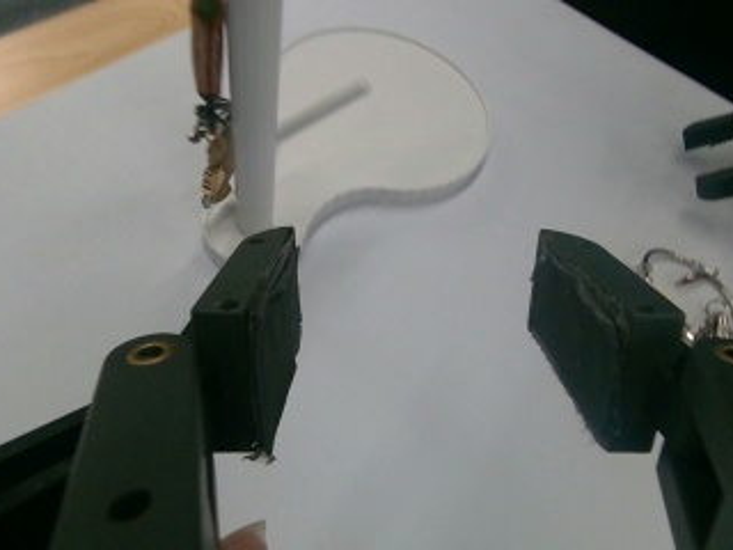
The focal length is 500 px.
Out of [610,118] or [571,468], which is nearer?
[571,468]

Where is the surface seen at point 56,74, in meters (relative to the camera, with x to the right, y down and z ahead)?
(-0.220, -0.143, 0.359)

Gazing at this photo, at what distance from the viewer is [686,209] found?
1.285 feet

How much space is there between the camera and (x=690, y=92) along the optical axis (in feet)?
1.579

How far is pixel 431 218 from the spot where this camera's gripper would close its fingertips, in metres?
0.231

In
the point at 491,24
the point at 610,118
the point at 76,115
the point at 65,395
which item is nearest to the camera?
the point at 65,395

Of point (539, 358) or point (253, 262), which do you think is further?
point (539, 358)

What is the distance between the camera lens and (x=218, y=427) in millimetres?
81

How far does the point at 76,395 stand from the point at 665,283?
370mm

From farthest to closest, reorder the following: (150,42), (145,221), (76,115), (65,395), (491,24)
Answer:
(491,24)
(150,42)
(76,115)
(145,221)
(65,395)

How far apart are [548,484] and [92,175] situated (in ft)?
1.025

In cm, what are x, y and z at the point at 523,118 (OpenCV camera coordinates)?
(13.0, -13.0, 40.7)

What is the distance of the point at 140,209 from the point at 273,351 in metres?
0.242

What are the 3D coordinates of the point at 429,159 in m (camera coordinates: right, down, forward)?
(0.044, -0.080, 0.342)

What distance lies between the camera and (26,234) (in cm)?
27.4

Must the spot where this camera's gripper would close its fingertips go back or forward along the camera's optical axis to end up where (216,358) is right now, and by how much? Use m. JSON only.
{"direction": "back", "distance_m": 0.030}

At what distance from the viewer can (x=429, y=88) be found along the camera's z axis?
1.256ft

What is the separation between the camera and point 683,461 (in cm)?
7.1

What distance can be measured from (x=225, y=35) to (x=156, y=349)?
148 millimetres

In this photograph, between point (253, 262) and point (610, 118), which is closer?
point (253, 262)

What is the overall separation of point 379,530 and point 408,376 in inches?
3.06

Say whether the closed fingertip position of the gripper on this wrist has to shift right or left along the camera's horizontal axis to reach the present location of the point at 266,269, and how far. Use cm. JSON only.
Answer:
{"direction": "left", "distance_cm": 2.7}

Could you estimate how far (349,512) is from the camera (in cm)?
23.4

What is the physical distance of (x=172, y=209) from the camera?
11.75 inches

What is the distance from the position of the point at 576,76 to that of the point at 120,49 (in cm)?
38.9

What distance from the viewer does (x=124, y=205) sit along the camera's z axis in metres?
0.294

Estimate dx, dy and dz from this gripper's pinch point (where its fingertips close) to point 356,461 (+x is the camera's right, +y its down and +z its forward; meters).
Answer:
(-0.014, 0.097, 0.139)
